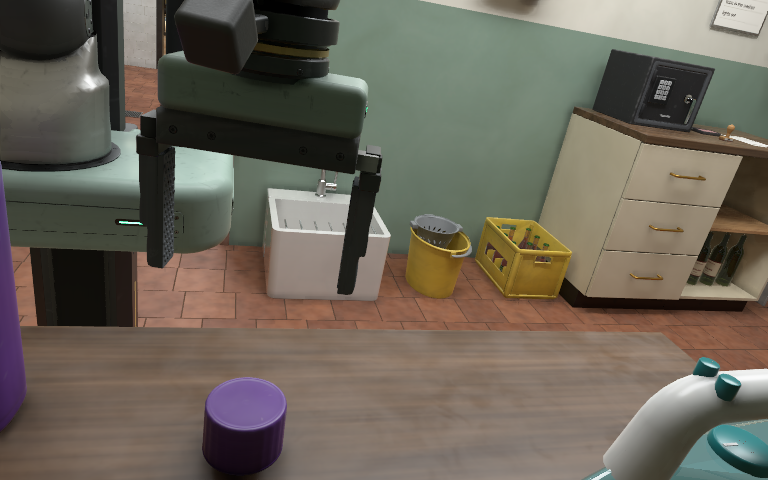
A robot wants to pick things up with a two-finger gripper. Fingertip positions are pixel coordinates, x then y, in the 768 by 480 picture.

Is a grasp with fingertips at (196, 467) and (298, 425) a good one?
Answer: Yes

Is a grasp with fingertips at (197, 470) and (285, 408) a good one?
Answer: Yes

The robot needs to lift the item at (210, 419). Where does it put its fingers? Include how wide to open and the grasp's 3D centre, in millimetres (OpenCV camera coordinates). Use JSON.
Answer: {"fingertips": [[187, 435], [297, 436]], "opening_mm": 78, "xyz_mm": [-102, 143, 393]}

